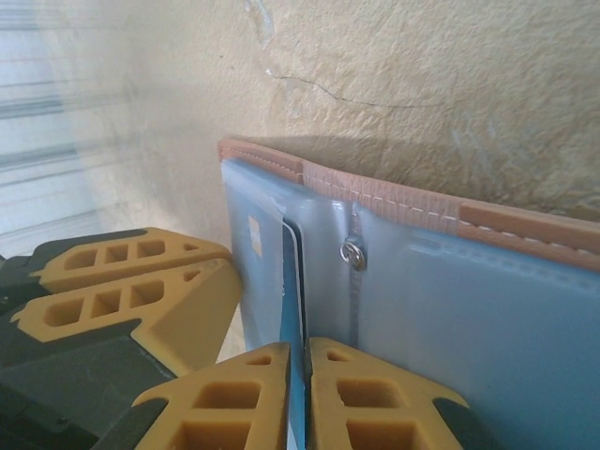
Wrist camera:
Which of point (197, 62) and point (259, 187) is at the front, depth-wise? point (259, 187)
Is point (316, 345) in excess of 30 millimetres from the lens? yes
In this picture, how far from the camera is point (123, 199) (mm)? about 353 millimetres
From point (22, 74), how far is point (316, 345) (mm)? about 660 millimetres
Which of point (22, 74) and point (150, 169) is at the greater distance from the camera? point (22, 74)
Distance between point (199, 263) and point (197, 62) please
[mm] about 74 millimetres
Find the distance between point (199, 263) and the camera. [mm] about 130 millimetres
